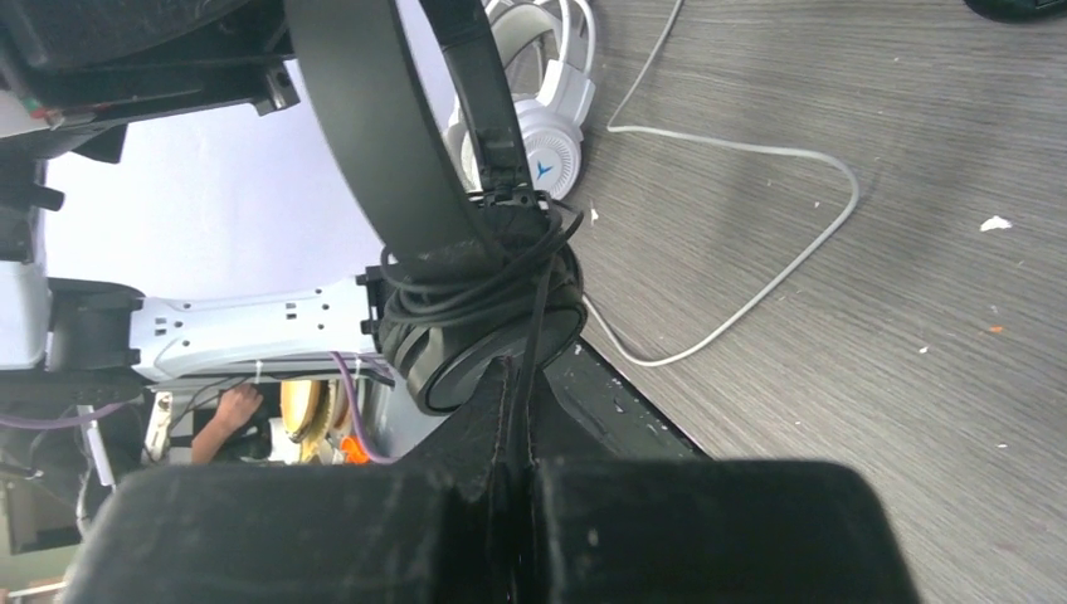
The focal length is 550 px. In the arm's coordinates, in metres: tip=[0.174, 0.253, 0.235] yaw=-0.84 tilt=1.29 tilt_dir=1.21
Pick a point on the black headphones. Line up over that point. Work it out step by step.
Black headphones: at (483, 277)
Going straight down, the gripper lands at: (899, 378)
Gap right in the image ~ -0.009 m
Gap up in the image ~ 0.029 m
Image right, in the arm's axes = (cos(yaw), sin(yaw)) = (cos(-0.84), sin(-0.84)) = (0.667, -0.745)
Image up, in the arm's axes = (-sin(yaw), cos(yaw)) = (0.745, 0.667)
Move = gap right * image right + gap up * image up = -0.009 * (0.667, -0.745) + 0.029 * (0.745, 0.667) = (0.016, 0.026) m
Target = tip + move = (0.174, 0.253) + (0.016, 0.026) = (0.190, 0.279) m
Length of the move = sqrt(0.016**2 + 0.026**2) = 0.031 m
Lined up to begin with (within 0.02 m)? 0.031 >= 0.02, so no
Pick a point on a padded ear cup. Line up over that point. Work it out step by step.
Padded ear cup: at (438, 355)
Going straight down, the gripper lands at: (899, 378)
Gap right in the image ~ -0.027 m
Gap up in the image ~ 0.006 m
Image right, in the arm's axes = (cos(yaw), sin(yaw)) = (cos(-0.84), sin(-0.84)) = (0.667, -0.745)
Image up, in the arm's axes = (-sin(yaw), cos(yaw)) = (0.745, 0.667)
Move = gap right * image right + gap up * image up = -0.027 * (0.667, -0.745) + 0.006 * (0.745, 0.667) = (-0.014, 0.024) m
Target = tip + move = (0.174, 0.253) + (-0.014, 0.024) = (0.160, 0.277) m
Length of the move = sqrt((-0.014)**2 + 0.024**2) = 0.028 m
Lined up to begin with (within 0.02 m)? 0.028 >= 0.02, so no
